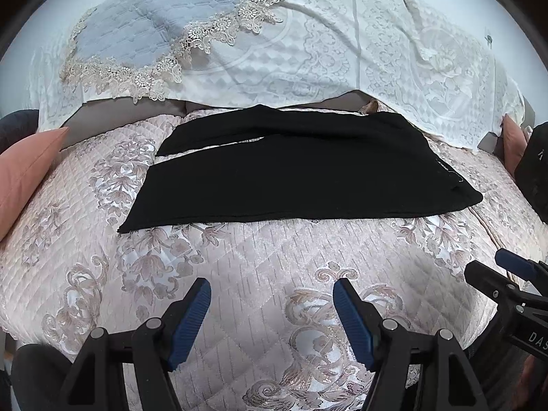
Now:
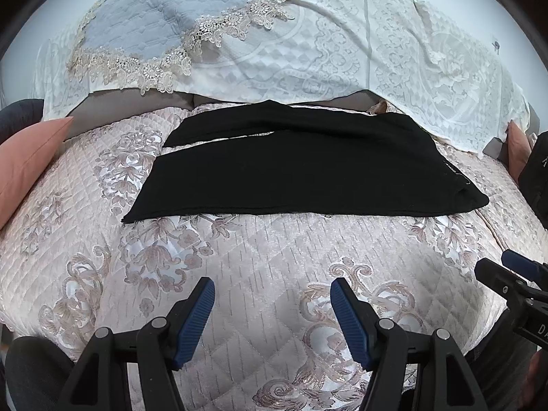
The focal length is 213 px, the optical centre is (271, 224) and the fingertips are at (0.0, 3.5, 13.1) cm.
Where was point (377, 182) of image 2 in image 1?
[366, 184]
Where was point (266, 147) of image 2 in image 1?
[257, 152]
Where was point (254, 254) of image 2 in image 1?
[242, 261]
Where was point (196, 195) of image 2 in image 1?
[188, 204]
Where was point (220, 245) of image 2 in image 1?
[210, 253]
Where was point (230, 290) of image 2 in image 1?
[220, 295]
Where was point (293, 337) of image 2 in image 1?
[279, 340]
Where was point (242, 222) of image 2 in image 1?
[230, 230]
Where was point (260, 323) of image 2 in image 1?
[248, 327]
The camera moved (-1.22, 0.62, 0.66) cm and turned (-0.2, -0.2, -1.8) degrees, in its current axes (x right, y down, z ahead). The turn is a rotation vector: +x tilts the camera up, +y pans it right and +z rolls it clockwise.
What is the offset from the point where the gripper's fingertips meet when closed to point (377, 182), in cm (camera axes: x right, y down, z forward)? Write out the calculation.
Match in image 1: (366, 184)
Lens distortion: too large to triangulate
Depth by eye ≈ 26.0 cm
Right of the camera ≈ 14.4 cm
Down from the camera ≈ -5.8 cm
Offset = (right, down, depth) - fingertips = (14.4, -5.8, 26.0) - (0.0, 3.5, 13.1) = (14.4, -9.3, 12.9) cm
Between the fingers? no
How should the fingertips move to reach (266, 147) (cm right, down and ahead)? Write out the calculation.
Match in image 1: (257, 152)
Lens distortion: small
Without the rotation = (257, 152) rotated by (0.2, 0.2, 1.8) degrees = (260, 151)
Shift in x = 260 - 266 = -6 px, too small to triangulate
Depth by eye ≈ 30.9 cm
Right of the camera ≈ -0.8 cm
Down from the camera ≈ -11.8 cm
Offset = (right, down, depth) - fingertips = (-0.8, -11.8, 30.9) - (0.0, 3.5, 13.1) = (-0.8, -15.3, 17.8) cm
Between the fingers? no
